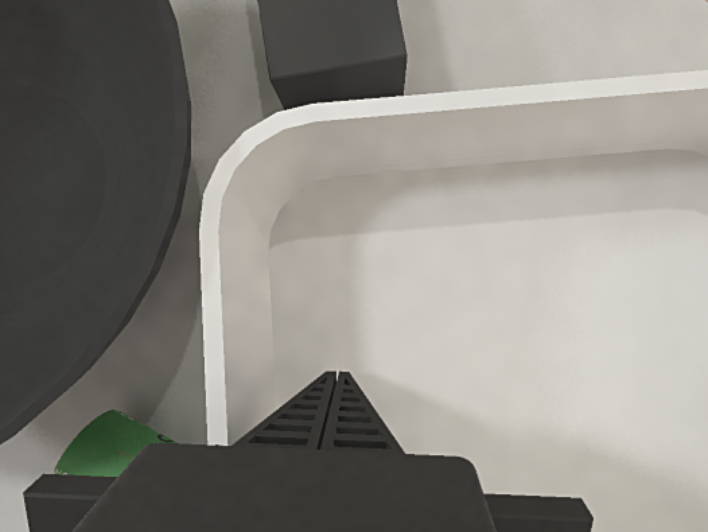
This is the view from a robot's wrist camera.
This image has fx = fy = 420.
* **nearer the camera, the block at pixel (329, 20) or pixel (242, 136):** pixel (242, 136)
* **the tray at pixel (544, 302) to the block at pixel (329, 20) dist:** 0.12 metres
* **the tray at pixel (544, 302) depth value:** 0.15 metres
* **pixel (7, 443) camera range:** 0.16 metres
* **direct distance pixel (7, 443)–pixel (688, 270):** 0.25 metres
